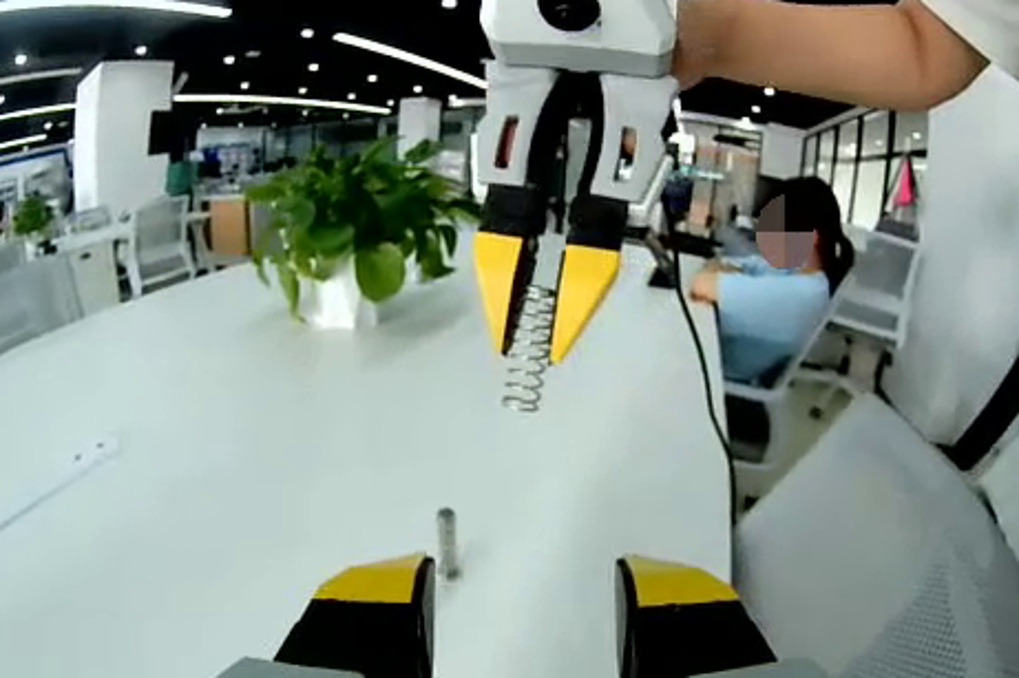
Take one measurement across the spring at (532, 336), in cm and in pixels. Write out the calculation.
Real span ≈ 5.3 cm
Opposite edges: (522, 411), (539, 287)
Span in pixels = sqrt((539 - 522)^2 + (411 - 287)^2) = 125 px
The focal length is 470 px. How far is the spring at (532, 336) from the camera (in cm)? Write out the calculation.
Depth = focal length * real span / span in pixels = 470 * 5.3 / 125 = 19.9 cm
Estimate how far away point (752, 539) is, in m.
0.324
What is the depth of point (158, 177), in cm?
395.9
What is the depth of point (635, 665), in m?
0.070
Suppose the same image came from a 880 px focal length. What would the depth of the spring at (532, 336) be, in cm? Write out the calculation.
Depth = focal length * real span / span in pixels = 880 * 5.3 / 125 = 37.3 cm
